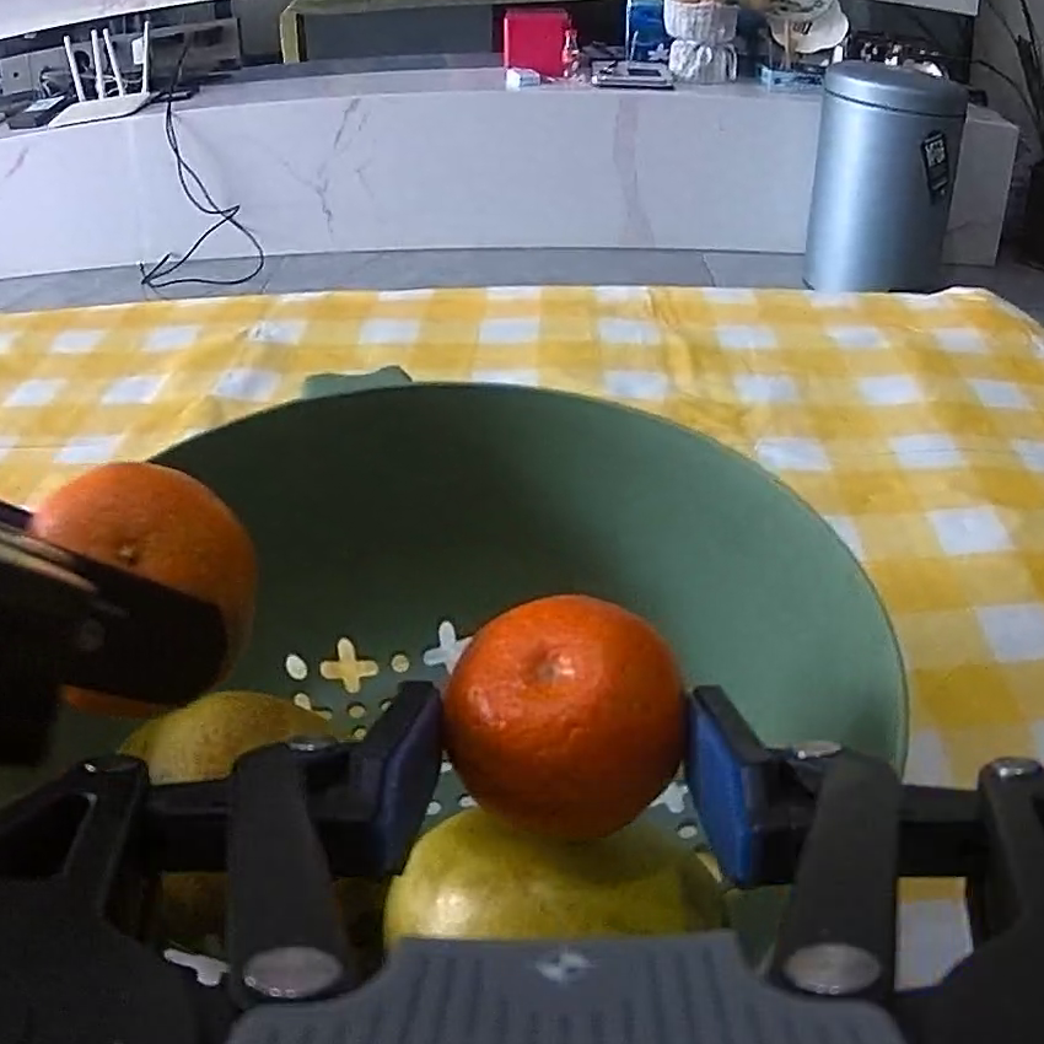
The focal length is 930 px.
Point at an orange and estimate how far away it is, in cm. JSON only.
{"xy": [563, 704], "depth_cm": 12.9}
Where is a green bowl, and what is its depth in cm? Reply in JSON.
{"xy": [398, 510], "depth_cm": 26.5}
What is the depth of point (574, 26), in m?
1.696
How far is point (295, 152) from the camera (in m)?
1.565
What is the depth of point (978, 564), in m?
0.319
